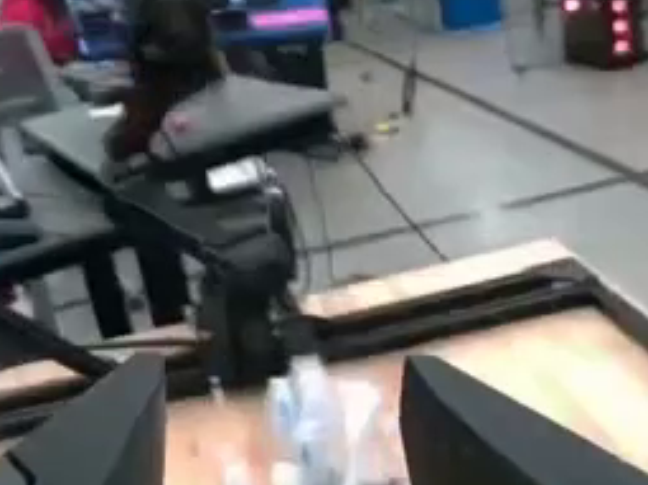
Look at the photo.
In this photo, does point (580, 1) lie less than 2.5 m from the point the shot was taken from? (yes/no)
Answer:
no
In this photo, does point (575, 95) lie less than 4 m from the point the shot was taken from? (yes/no)
Answer:
no
In this photo, does point (550, 74) lie less than 3 m from the point the shot was taken from? (yes/no)
Answer:
no
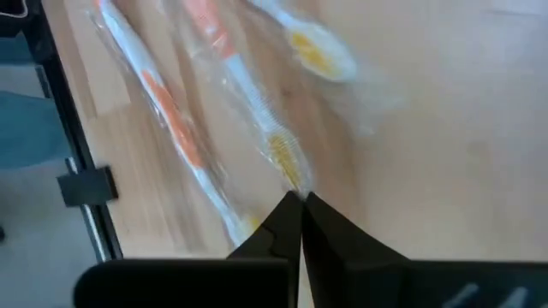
In this photo, does point (433, 221) lie less than 0.2 m from the point the shot was taken from? (yes/no)
Answer:
yes
In this photo, does point (410, 217) lie less than 0.07 m from the point the shot was taken from? (yes/no)
Answer:
no
In this photo, does point (91, 191) lie less than 0.38 m from the point the shot was taken from? (yes/no)
Answer:
yes
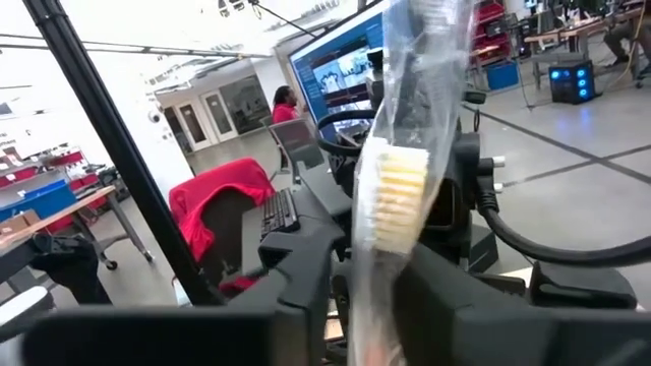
In this photo, does point (630, 95) lie less than 1.6 m from the point the shot was taken from? (yes/no)
Answer:
no
In this photo, does point (169, 33) lie less than 9 m from the point the shot was taken from? (yes/no)
Answer:
yes
In this photo, does point (565, 17) lie less than 3 m from the point the shot was taken from? (yes/no)
Answer:
no
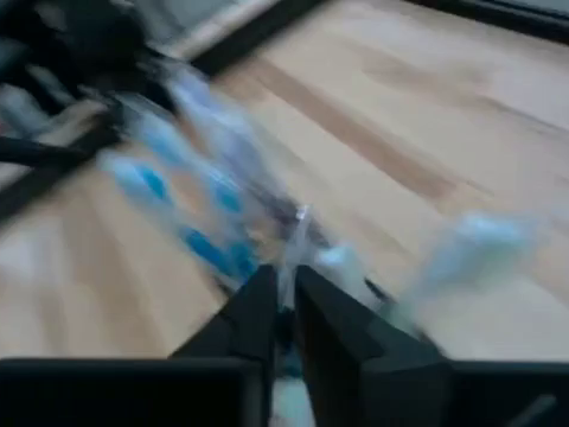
In this photo, does point (343, 55) lie less than 1 m from the point the shot was taken from? (yes/no)
Answer:
yes
In this photo, does point (522, 297) lie less than 0.2 m from the point the shot was taken from? (yes/no)
Answer:
no
In this photo, does point (491, 29) lie less than 0.2 m from the point the shot was taken from? (yes/no)
Answer:
no
